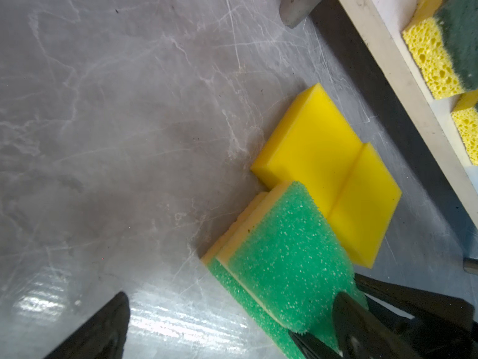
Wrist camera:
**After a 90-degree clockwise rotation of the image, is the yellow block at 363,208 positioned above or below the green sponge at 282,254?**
Below.

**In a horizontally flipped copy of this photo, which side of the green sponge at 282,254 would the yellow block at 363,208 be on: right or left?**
Left.

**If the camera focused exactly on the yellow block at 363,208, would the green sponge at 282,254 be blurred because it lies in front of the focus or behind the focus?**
In front of the focus.

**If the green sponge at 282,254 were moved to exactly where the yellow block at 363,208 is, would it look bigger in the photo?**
No.

